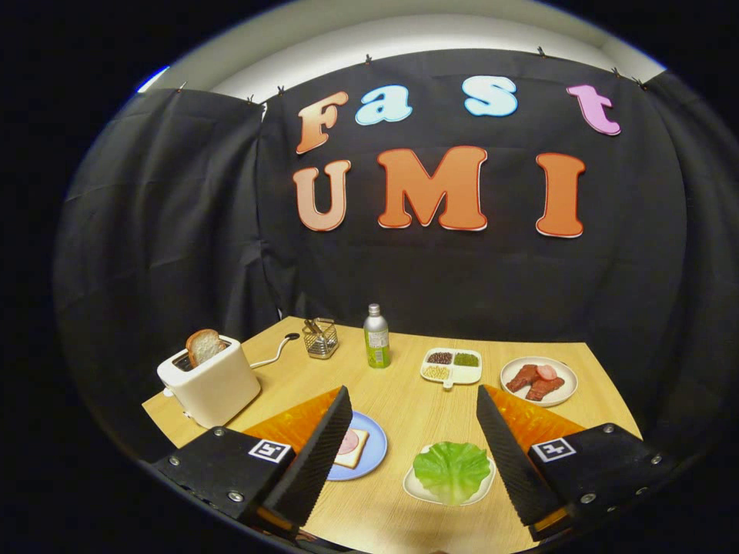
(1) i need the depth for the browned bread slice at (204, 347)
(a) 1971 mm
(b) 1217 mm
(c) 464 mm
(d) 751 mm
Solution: (c)
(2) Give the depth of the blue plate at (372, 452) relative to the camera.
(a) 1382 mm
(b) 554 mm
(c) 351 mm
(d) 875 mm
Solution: (c)
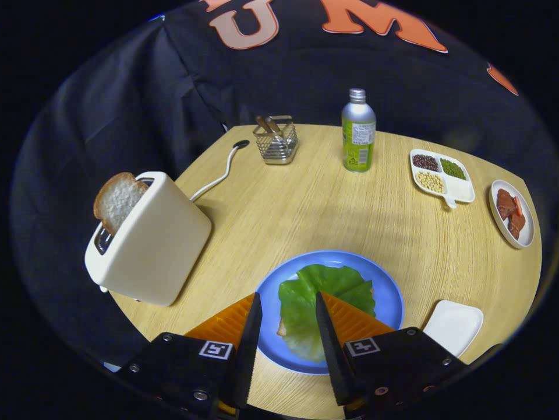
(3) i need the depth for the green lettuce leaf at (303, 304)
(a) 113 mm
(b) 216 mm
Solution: (b)
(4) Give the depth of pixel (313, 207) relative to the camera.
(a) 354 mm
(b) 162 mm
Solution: (a)
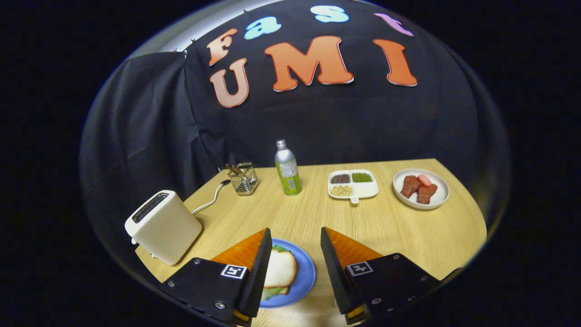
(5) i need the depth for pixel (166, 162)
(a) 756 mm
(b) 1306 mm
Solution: (a)
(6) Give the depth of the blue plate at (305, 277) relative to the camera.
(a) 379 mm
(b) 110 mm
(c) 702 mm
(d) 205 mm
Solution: (d)
